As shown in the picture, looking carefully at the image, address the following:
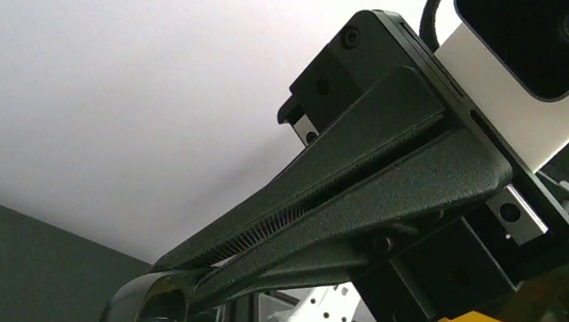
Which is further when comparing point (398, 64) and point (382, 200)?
point (398, 64)

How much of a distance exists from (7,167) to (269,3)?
0.48 m

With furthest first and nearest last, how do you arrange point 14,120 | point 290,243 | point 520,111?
point 14,120
point 520,111
point 290,243

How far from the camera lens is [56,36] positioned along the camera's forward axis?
64.7 cm

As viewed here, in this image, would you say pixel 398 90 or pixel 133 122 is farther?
pixel 133 122

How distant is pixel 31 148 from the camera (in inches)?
27.44

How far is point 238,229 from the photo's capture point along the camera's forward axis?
0.12 meters

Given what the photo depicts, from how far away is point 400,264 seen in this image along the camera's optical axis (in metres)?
0.16

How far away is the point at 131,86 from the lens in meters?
0.68

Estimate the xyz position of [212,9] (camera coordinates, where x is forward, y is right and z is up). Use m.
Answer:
(0.648, -0.104, 0.216)

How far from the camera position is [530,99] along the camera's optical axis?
0.444ft

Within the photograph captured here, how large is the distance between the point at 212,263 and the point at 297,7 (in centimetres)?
58.9

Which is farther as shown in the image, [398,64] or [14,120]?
[14,120]

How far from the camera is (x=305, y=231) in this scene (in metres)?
0.12

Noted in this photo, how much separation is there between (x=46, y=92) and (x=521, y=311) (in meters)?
3.32

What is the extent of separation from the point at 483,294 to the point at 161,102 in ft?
1.98

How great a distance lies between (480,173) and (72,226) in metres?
0.74

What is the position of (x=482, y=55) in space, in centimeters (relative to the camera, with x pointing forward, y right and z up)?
(14.0, 5.8, 3.1)

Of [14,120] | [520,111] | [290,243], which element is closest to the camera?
[290,243]

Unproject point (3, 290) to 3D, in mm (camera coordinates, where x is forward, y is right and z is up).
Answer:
(534, -338, -156)

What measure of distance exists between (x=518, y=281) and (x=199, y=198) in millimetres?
627

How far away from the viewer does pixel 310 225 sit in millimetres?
119

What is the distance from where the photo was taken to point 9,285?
0.55 m
